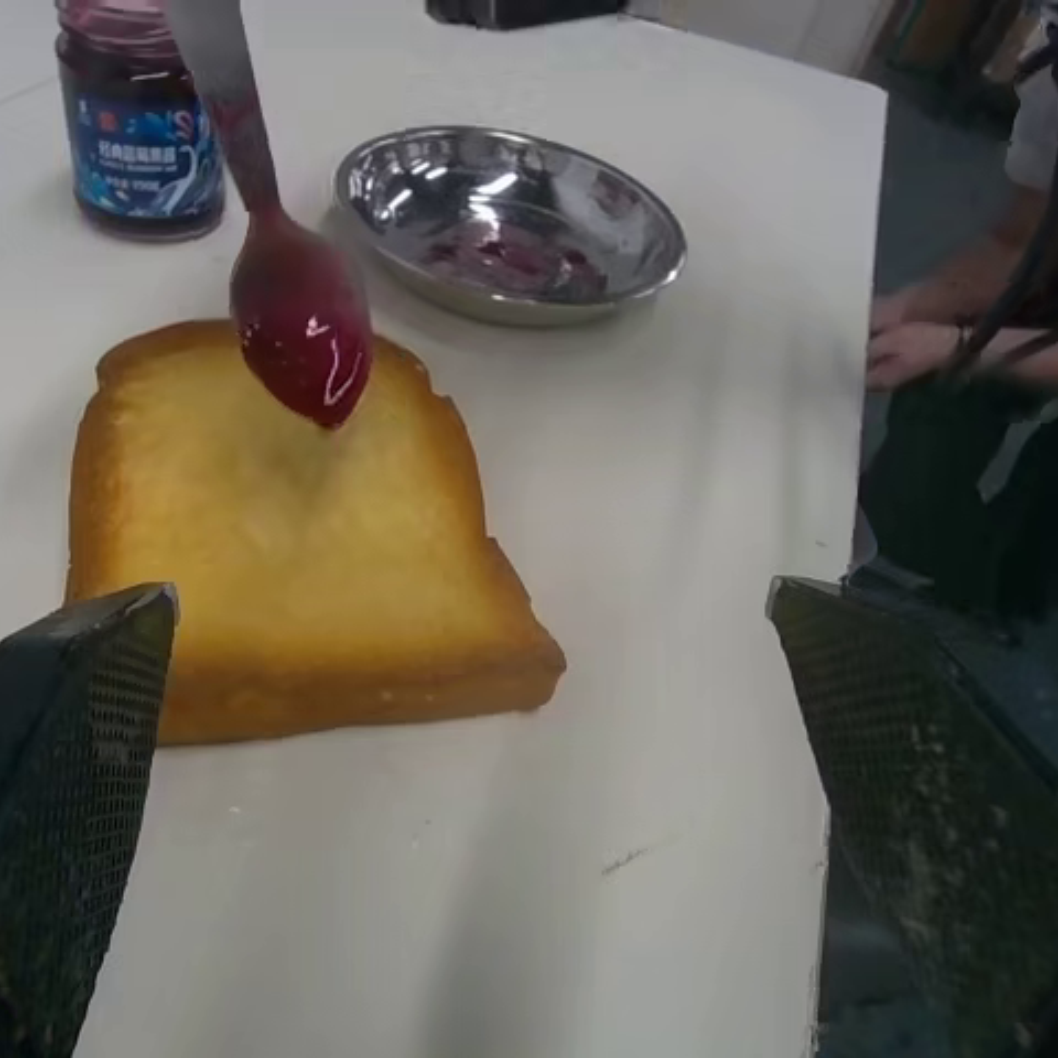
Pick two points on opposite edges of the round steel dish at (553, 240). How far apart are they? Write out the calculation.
True span ~ 13.4 cm
Opposite edges: (336, 182), (677, 273)
Span in pixels = sqrt((677 - 336)**2 + (273 - 182)**2) = 353 px
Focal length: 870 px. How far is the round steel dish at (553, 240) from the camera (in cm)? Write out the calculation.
Depth = focal length * true span / span in pixels = 870 * 13.4 / 353 = 33.0 cm
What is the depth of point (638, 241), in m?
0.343
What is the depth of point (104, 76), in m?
0.276
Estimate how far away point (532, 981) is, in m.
0.170
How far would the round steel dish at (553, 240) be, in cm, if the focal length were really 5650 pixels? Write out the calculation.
Depth = focal length * true span / span in pixels = 5650 * 13.4 / 353 = 214.5 cm
